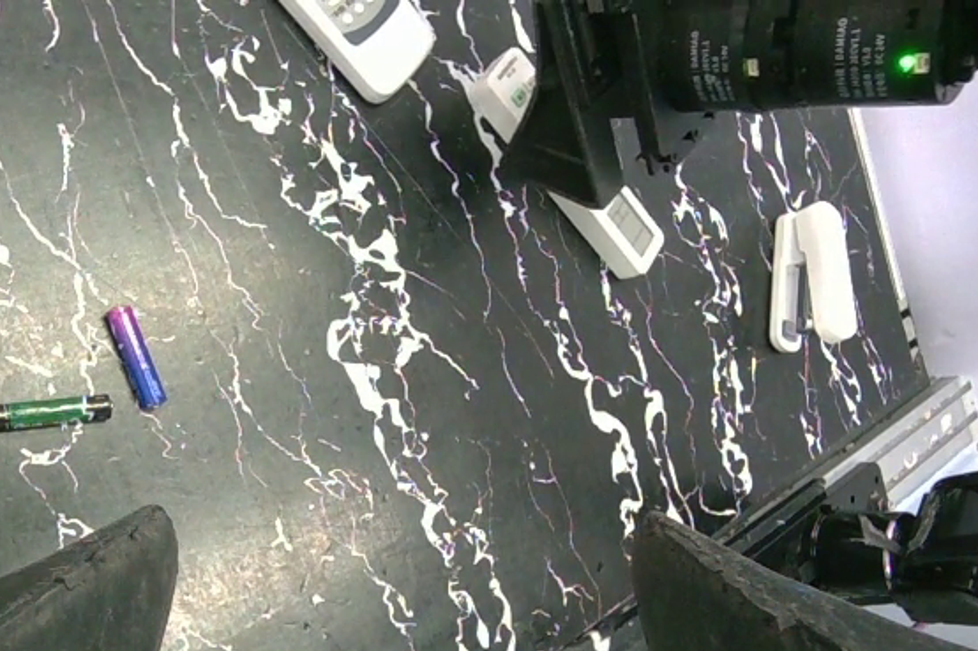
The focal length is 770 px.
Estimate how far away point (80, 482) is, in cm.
30.5
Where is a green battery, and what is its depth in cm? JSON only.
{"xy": [71, 410], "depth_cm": 29.8}
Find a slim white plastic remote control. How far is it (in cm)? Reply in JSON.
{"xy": [373, 34], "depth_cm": 37.3}
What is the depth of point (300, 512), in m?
0.356
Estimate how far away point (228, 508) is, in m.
0.337
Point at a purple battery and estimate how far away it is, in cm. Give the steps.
Position in the image: (138, 362)
Edge pixels: (117, 308), (155, 407)
Size in pixels = √((155 - 117)² + (407 - 308)²) = 106 px
Actual size ≈ 4.3 cm
Distance from the camera = focal length · actual size / size in pixels = 770 · 4.3 / 106 = 31.2 cm
